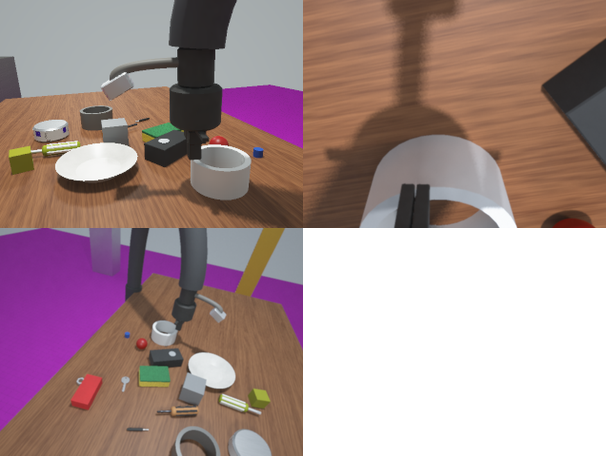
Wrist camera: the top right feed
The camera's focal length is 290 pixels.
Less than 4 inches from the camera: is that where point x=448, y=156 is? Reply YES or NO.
NO

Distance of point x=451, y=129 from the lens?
roughly 7 inches

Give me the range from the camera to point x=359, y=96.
roughly 7 inches

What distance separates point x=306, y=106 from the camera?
roughly 7 inches

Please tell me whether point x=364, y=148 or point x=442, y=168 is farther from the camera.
point x=364, y=148

